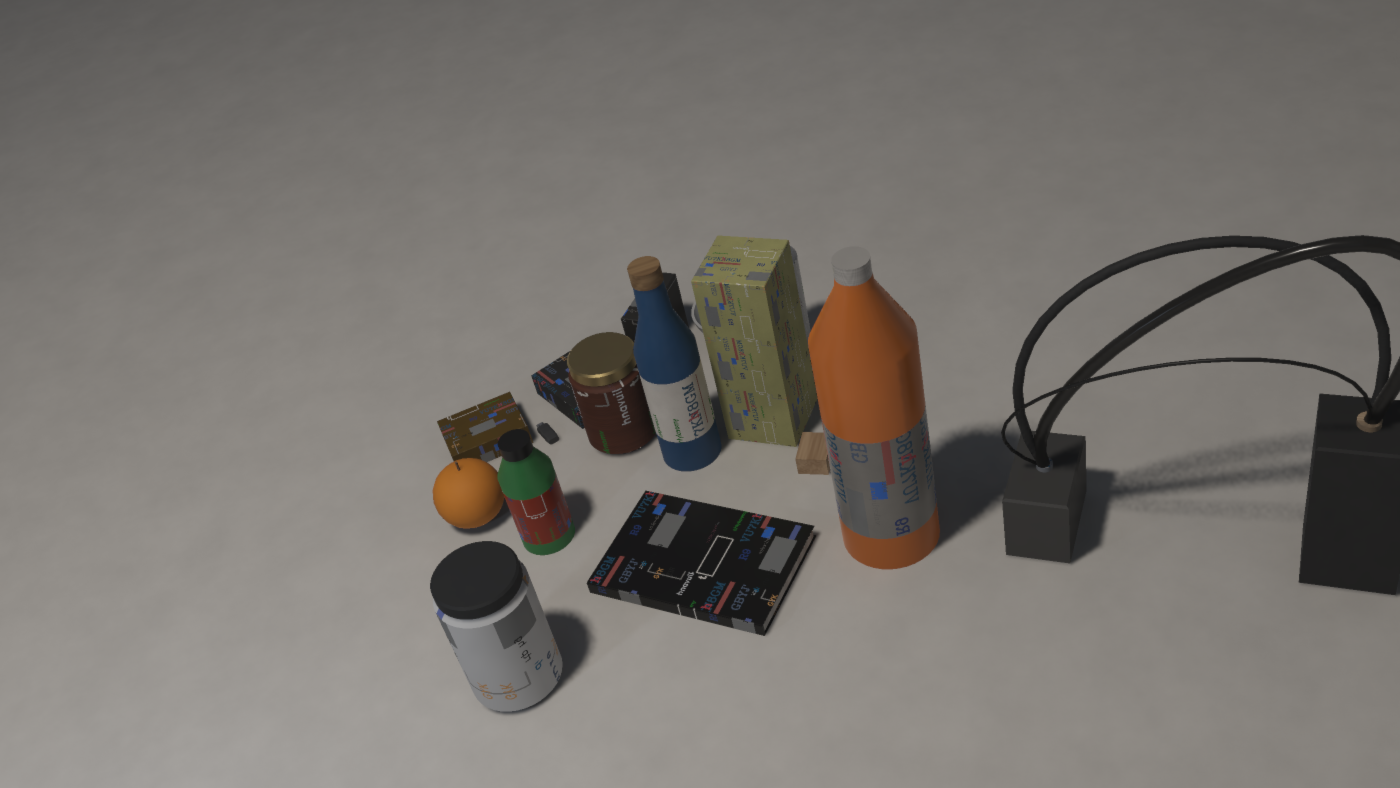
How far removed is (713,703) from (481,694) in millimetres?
198

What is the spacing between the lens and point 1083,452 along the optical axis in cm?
124.7

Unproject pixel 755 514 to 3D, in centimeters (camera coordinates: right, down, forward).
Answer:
(5.2, 11.2, 133.2)

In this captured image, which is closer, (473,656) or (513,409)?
(473,656)

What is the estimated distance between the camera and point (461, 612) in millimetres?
1144

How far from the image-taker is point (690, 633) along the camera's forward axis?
1.257 meters

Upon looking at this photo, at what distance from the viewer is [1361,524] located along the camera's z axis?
1.110 meters

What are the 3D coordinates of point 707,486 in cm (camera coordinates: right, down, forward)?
(0.7, 9.0, 139.2)

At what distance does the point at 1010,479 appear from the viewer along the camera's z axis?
1.226 meters

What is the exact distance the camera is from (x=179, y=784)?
1238 millimetres

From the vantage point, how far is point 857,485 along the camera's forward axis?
1.209m

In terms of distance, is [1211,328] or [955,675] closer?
[955,675]

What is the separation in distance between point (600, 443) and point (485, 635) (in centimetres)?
32.7

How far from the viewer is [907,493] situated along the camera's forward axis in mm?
1213

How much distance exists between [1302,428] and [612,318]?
73.4cm

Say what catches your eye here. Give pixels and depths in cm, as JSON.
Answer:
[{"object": "jar", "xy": [610, 393], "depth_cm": 139.1}, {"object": "box", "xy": [481, 428], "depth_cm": 148.2}]

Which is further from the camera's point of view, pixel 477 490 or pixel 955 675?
pixel 477 490

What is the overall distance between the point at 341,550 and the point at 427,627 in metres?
0.157
